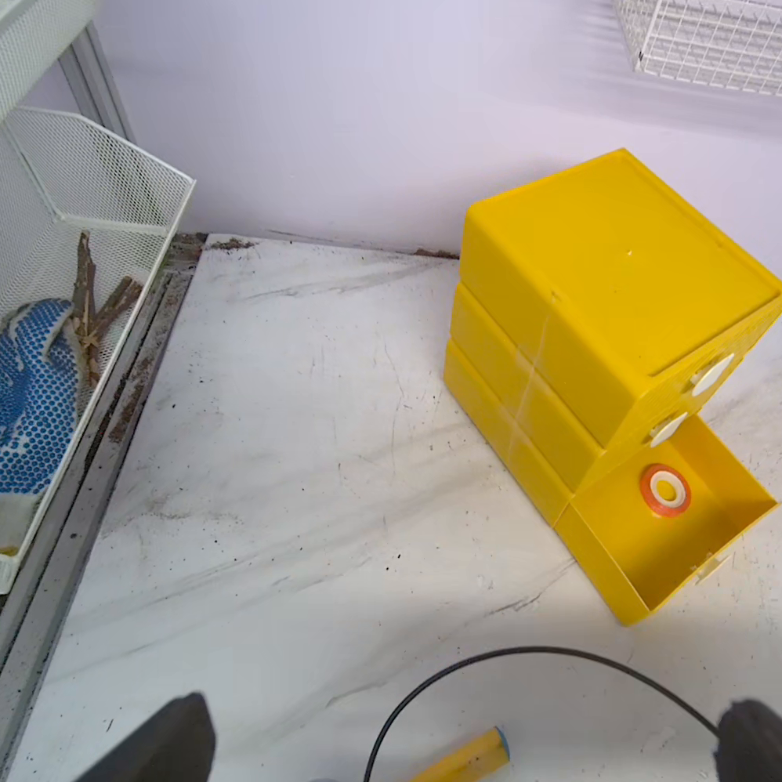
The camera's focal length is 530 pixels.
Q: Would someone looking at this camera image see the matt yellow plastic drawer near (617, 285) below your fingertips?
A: No.
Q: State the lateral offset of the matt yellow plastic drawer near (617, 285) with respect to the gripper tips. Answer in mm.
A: I need to move sideways to line up with the matt yellow plastic drawer near (617, 285), and the move is 112 millimeters right.
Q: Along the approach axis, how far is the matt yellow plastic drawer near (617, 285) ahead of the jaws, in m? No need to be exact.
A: Along the tool axis, the matt yellow plastic drawer near (617, 285) sits beyond the tool tip by 0.34 meters.
